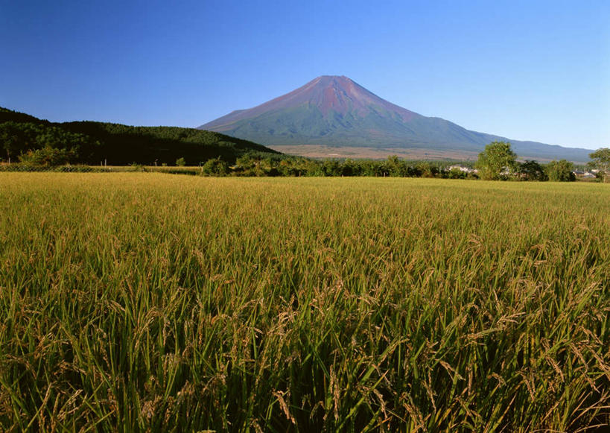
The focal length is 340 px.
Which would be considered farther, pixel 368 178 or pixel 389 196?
pixel 368 178

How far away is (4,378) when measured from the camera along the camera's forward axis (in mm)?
807

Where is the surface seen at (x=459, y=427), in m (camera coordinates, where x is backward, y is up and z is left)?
(-1.06, -0.66, -0.49)

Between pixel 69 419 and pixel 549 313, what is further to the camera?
pixel 549 313

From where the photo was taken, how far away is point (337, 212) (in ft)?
16.3

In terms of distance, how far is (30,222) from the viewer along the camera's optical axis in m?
3.47

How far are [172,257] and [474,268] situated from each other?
1.97 meters

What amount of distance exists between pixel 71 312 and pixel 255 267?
0.96 meters

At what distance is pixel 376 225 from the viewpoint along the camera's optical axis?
3.88 metres

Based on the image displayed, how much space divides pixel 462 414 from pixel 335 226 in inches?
106

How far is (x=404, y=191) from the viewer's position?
11.6 m

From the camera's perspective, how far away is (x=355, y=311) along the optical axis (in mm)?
1301

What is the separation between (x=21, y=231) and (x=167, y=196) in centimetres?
424

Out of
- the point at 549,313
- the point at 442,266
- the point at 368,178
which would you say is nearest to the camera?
the point at 549,313

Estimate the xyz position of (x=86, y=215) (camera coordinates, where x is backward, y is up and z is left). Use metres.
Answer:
(-4.13, 0.02, 2.70)

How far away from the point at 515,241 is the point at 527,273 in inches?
45.3

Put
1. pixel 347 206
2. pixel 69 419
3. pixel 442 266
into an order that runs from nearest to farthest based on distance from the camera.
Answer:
pixel 69 419, pixel 442 266, pixel 347 206

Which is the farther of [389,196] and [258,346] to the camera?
[389,196]

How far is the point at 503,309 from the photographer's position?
1463 mm

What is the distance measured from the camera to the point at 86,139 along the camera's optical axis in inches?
2170

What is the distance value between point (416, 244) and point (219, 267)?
1658 mm

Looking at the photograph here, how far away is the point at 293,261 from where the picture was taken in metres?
2.33

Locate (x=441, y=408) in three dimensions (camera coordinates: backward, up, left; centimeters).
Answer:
(-107, -61, -43)
